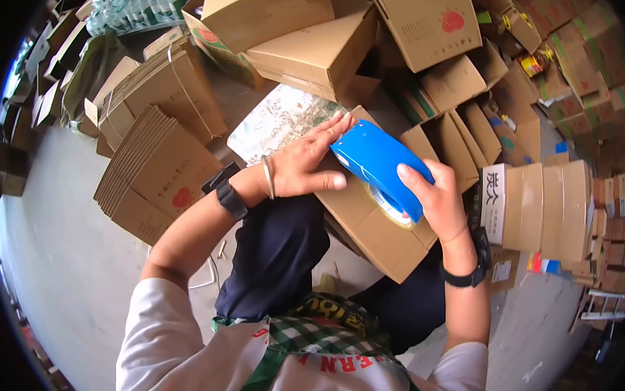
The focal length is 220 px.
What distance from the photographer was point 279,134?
57.9 cm

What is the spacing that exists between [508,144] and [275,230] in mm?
1113

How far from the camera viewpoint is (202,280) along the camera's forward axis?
0.71 meters

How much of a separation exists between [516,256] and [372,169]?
2.708 ft

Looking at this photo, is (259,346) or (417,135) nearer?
(259,346)

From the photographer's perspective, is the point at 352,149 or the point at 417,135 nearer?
the point at 352,149

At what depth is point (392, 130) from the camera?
2.781 ft

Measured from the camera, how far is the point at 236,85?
0.76 meters

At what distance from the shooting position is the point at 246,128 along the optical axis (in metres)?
0.57

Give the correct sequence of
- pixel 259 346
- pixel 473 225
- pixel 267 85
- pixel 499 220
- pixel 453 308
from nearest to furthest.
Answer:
pixel 259 346, pixel 453 308, pixel 499 220, pixel 473 225, pixel 267 85

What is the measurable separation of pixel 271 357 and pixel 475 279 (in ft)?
0.86

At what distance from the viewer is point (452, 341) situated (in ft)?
0.79

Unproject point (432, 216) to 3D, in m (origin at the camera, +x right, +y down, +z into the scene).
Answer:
(0.138, 0.025, 0.227)

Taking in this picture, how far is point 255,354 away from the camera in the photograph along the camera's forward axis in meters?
0.19

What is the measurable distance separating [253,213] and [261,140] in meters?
0.30

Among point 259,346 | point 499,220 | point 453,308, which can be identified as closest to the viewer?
point 259,346

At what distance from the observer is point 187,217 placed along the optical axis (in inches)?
10.21

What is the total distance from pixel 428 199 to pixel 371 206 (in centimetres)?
11.5

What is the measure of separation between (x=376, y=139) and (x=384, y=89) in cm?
68.3

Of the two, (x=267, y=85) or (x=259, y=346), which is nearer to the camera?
(x=259, y=346)

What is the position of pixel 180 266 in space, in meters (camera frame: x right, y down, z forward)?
(-0.184, 0.098, 0.254)

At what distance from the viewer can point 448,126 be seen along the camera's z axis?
620 millimetres

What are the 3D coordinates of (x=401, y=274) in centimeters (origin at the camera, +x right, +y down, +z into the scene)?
(14.4, 13.1, 32.7)
